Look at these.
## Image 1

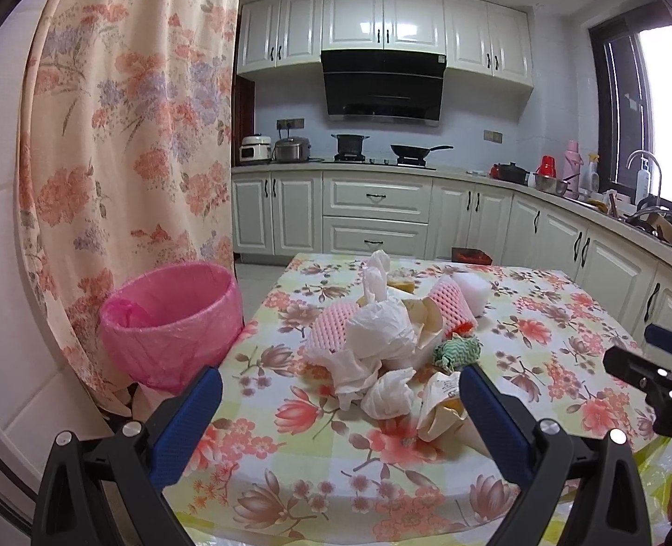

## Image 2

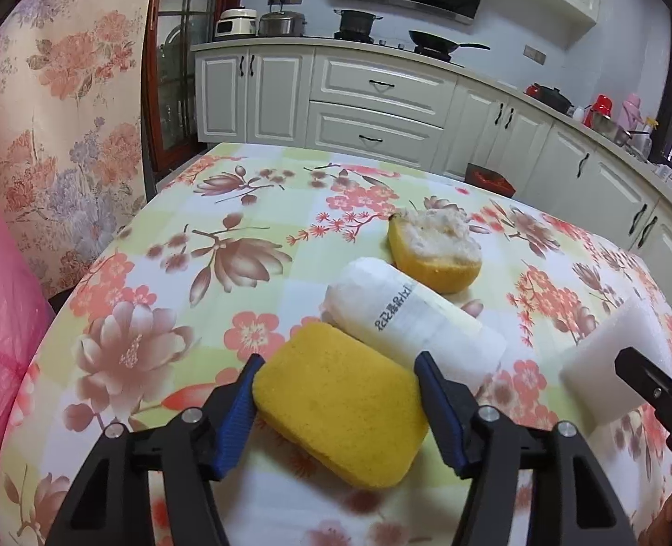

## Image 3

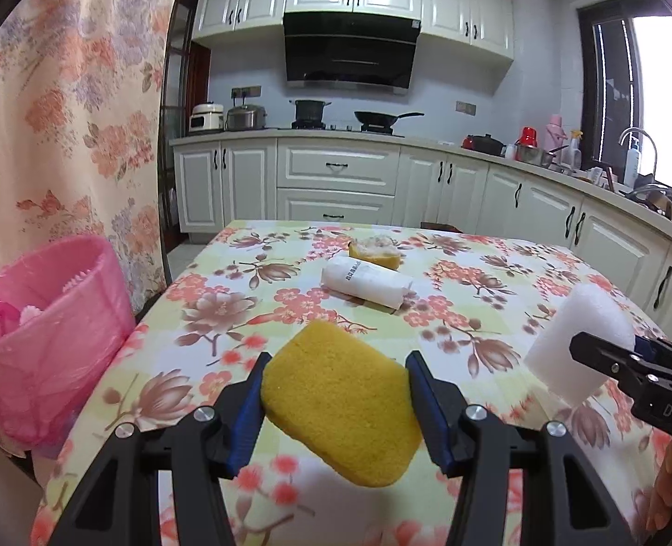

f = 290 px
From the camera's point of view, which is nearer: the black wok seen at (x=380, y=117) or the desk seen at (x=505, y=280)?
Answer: the desk
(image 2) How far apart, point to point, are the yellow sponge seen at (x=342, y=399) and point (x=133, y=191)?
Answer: 23 inches
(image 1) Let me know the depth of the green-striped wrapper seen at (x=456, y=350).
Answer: 13 inches
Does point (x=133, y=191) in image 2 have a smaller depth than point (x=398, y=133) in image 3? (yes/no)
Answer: yes
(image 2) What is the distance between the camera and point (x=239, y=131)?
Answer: 61 inches
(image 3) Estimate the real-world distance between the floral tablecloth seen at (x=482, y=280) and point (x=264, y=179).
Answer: 63 inches
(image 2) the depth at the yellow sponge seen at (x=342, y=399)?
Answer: 4 inches
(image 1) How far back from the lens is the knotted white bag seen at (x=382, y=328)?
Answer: 12 inches
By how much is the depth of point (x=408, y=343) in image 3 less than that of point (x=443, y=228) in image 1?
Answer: 63 inches
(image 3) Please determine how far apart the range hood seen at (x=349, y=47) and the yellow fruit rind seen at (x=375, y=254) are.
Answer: 76 inches
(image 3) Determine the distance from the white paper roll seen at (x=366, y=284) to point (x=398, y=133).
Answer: 81 inches
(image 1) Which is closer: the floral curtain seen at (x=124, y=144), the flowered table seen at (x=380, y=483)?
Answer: the flowered table
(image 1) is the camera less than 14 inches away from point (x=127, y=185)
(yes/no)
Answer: no
